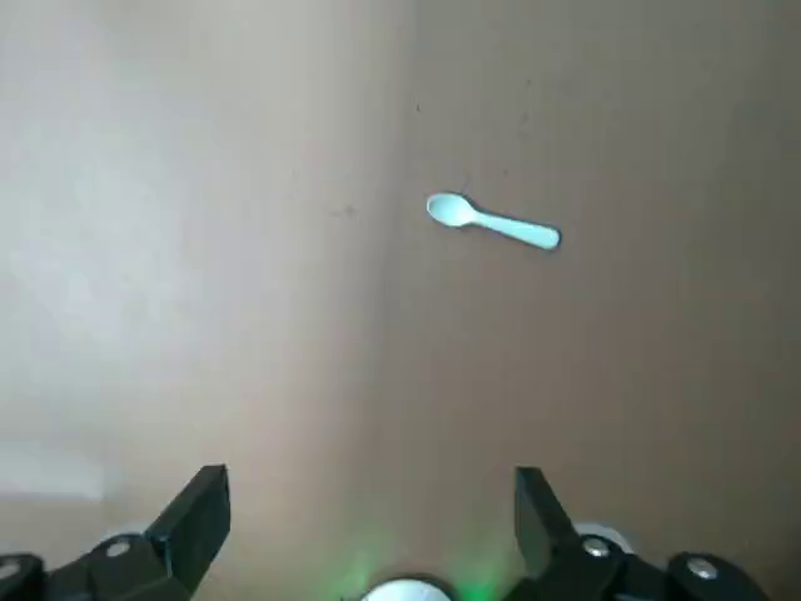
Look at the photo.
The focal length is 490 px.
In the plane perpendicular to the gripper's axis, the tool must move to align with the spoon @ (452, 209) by 6.4 cm right and 11.4 cm up.
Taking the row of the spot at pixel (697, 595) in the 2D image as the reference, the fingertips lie above it.
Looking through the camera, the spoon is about 55.4 cm away.
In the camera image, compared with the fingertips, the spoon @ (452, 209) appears higher.
